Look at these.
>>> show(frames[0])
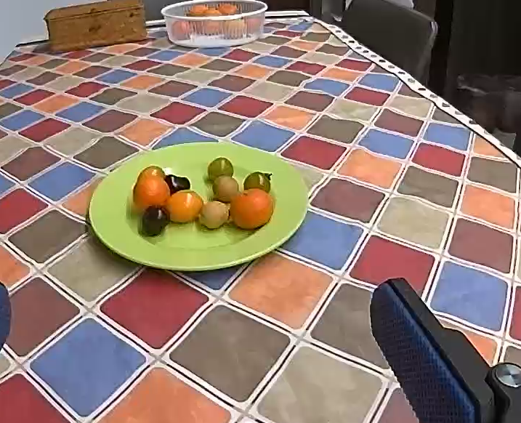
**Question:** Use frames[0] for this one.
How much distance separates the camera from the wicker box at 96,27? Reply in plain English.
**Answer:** About 97.3 centimeters.

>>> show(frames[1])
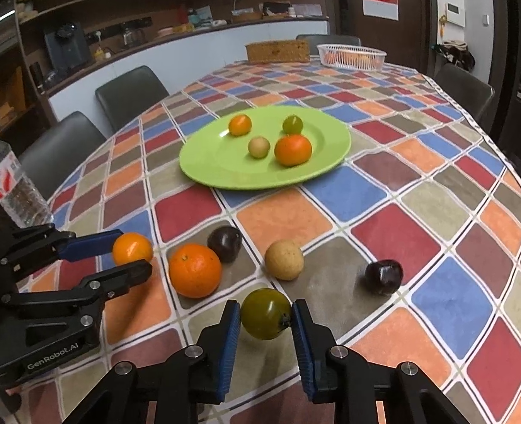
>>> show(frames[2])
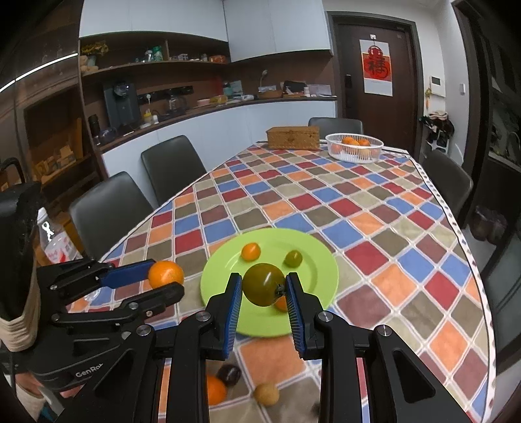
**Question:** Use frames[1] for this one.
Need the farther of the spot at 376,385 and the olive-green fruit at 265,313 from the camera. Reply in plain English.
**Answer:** The olive-green fruit at 265,313, it's more distant.

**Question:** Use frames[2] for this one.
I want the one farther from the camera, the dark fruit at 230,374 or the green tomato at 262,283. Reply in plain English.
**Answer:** The more distant is the dark fruit.

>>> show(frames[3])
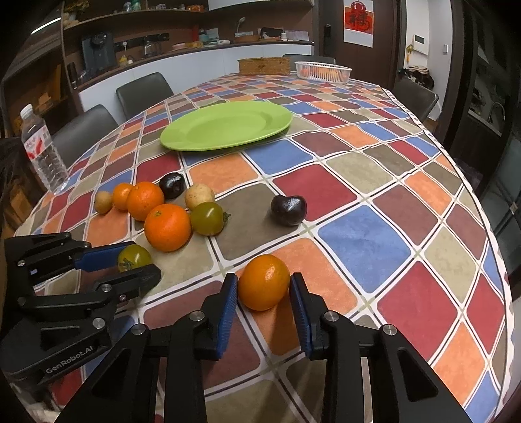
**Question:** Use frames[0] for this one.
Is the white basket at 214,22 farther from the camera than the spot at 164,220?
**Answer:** Yes

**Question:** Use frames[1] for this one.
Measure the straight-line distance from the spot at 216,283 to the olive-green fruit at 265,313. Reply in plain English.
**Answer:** The distance is about 6.4 centimeters.

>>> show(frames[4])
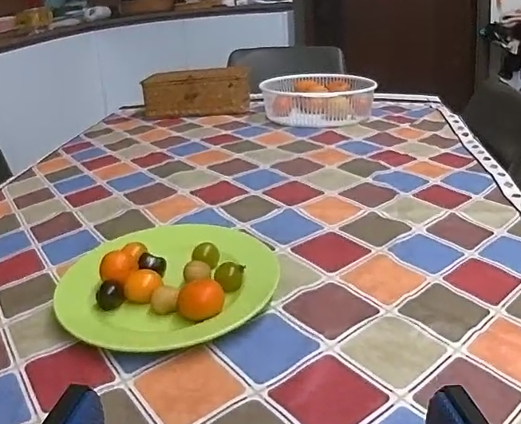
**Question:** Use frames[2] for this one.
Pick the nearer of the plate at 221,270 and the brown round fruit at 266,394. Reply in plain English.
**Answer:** Closer: the brown round fruit

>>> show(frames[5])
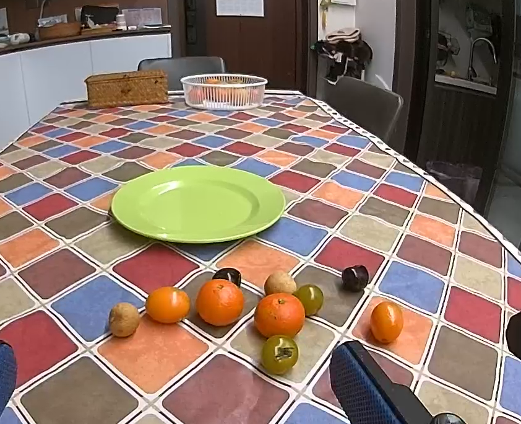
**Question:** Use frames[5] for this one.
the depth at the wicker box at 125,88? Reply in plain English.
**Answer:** Around 106.6 centimeters.

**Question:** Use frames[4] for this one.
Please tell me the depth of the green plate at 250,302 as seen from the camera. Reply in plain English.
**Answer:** It's 42.0 centimeters away.

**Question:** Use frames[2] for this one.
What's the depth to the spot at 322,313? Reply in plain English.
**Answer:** Its depth is about 7.8 centimeters.

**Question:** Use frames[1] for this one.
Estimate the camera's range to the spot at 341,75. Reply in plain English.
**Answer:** Approximately 60.5 centimeters.

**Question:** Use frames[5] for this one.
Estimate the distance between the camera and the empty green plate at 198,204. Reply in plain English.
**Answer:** 49.2 centimeters from the camera.

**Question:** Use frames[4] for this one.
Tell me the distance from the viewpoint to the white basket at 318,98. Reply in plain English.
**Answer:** I'd estimate 94.3 centimeters.

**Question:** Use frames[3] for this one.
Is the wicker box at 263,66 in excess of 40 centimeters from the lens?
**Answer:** Yes

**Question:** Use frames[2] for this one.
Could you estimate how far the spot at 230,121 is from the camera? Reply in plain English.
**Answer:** Maybe 160.3 centimeters.

